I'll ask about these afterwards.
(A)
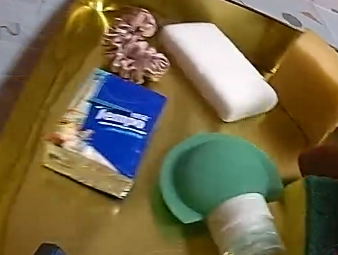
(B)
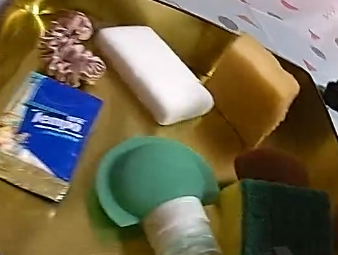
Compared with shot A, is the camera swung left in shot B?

no

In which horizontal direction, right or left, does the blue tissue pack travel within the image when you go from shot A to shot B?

left

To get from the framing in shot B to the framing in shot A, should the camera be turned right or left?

left

